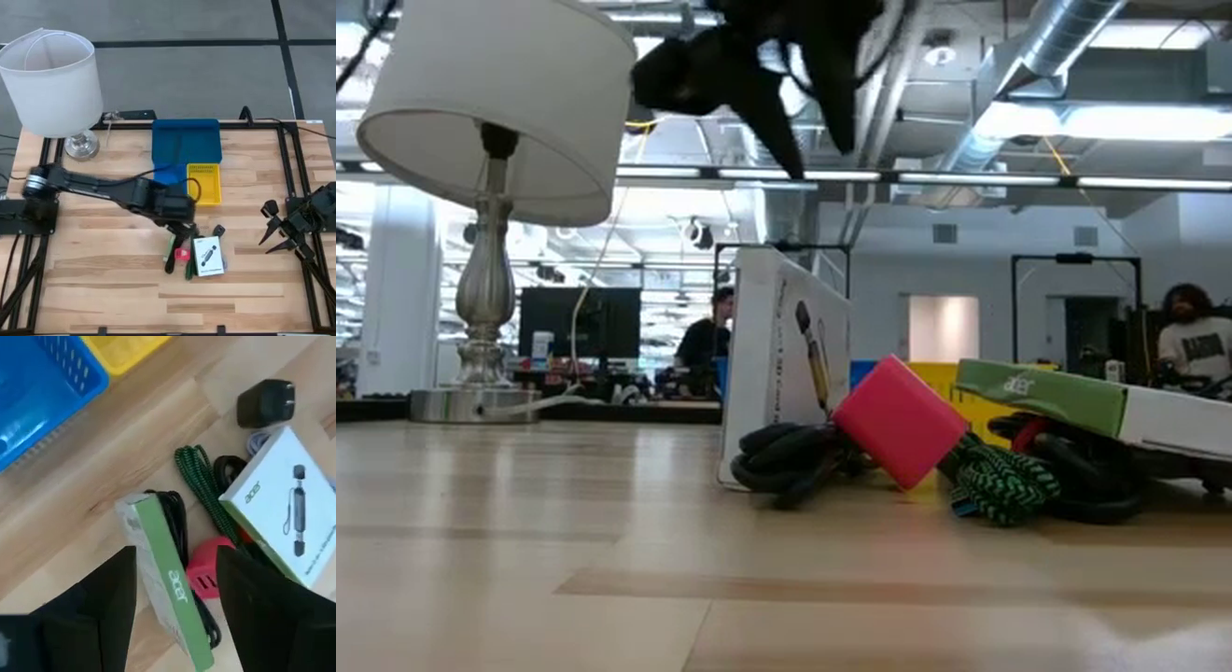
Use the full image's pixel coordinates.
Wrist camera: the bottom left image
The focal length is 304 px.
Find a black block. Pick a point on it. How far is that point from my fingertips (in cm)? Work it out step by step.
Where the fingertips would meet: pixel (180, 559), depth ≈ 11.0 cm
Black block: pixel (266, 404), depth ≈ 24.2 cm
Ahead = object depth − fingertip depth = 24.2 − 11.0 = 13.2 cm
Right of the fingertips ≈ 8.2 cm
Down from the fingertips ≈ -10.1 cm
Straight-line distance = √(ahead² + right² + down²) = √(13.2² + 8.2² + (-10.1)²) = 18.5 cm
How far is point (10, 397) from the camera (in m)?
0.238
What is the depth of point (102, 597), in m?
0.068
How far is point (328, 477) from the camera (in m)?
0.292
